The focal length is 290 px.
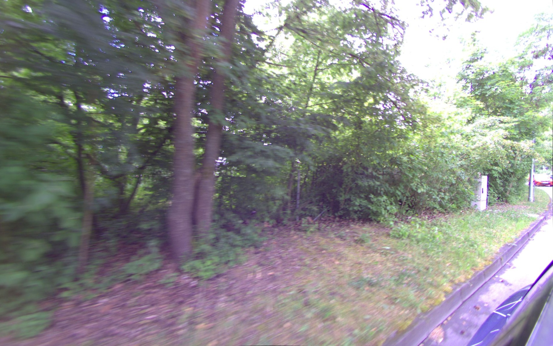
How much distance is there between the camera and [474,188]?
27.2ft

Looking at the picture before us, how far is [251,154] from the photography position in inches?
148

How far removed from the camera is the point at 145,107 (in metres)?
3.04

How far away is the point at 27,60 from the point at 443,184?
8.98 metres

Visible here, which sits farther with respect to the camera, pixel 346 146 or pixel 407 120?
pixel 346 146

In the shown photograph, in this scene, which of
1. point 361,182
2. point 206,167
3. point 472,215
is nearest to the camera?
point 206,167

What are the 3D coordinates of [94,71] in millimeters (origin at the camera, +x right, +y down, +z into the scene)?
(-1287, -680, 2061)

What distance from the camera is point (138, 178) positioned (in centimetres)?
440

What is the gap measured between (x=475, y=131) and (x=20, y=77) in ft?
34.9

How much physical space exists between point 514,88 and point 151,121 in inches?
573

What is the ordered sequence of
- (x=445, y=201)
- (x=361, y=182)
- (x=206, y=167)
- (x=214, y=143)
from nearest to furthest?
(x=206, y=167) < (x=214, y=143) < (x=361, y=182) < (x=445, y=201)

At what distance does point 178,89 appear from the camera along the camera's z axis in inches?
113

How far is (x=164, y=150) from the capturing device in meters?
5.73

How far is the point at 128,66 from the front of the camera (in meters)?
2.17

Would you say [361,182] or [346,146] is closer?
[361,182]

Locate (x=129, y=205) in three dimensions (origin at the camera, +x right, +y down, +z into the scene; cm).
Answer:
(-225, 54, 449)

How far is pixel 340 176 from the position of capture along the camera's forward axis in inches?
289

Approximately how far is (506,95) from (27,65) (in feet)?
46.9

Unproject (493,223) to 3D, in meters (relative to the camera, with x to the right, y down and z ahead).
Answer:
(4.84, 1.13, 6.27)

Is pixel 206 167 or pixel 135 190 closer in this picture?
pixel 206 167

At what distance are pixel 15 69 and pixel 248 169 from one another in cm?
442

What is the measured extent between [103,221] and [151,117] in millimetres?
3521

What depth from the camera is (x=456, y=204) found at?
793 cm
